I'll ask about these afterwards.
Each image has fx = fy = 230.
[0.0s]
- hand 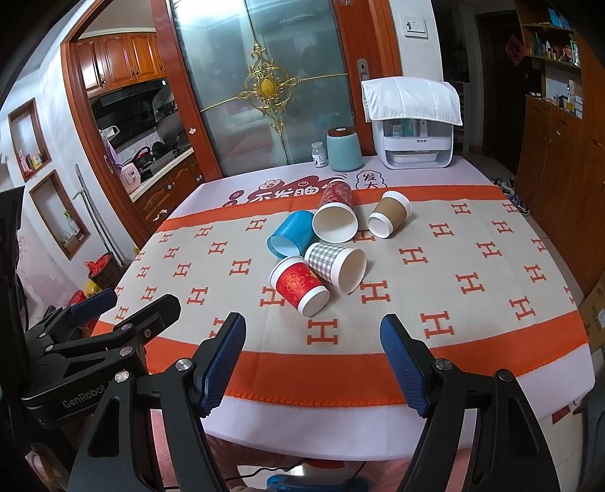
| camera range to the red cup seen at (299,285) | 35.1 cm |
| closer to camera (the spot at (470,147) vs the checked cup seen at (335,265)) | The checked cup seen at (335,265) |
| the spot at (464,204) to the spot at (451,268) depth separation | 13.1 cm |
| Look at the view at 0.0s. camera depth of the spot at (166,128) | 194.4 cm |
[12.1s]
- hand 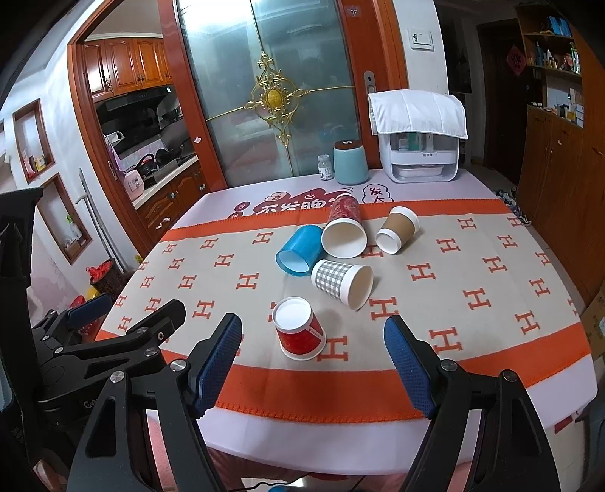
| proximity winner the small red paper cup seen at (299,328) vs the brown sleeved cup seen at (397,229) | The small red paper cup |
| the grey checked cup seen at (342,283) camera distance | 35.9 cm |
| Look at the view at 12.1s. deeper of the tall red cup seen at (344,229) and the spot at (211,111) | The spot at (211,111) |
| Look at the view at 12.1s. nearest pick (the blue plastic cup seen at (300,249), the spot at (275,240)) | The blue plastic cup seen at (300,249) |
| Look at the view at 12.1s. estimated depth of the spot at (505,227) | 46.1 cm |
